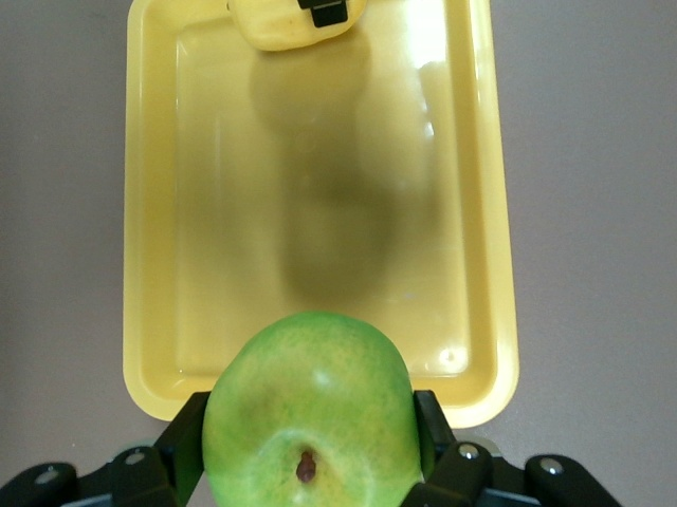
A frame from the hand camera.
Give an estimate of the distance between the point at [378, 120] and the apple at [307, 407]. In millimetres, please. Answer in a sentence. They're about 229 mm apart.
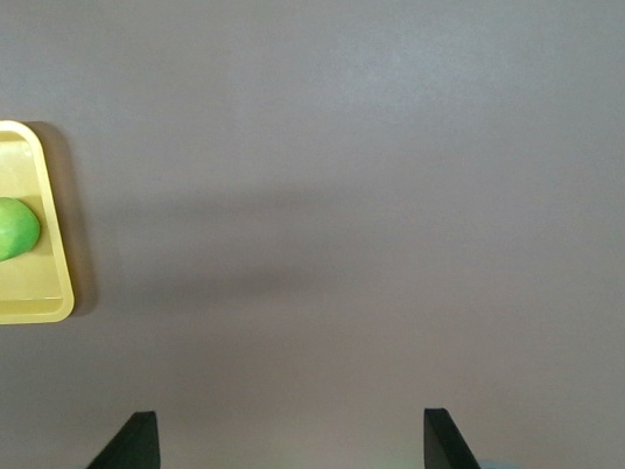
Give an estimate of the distance between the point at [246, 65] and the point at [513, 314]. In millimetres, please. Answer in a sentence. They're about 476 mm apart.
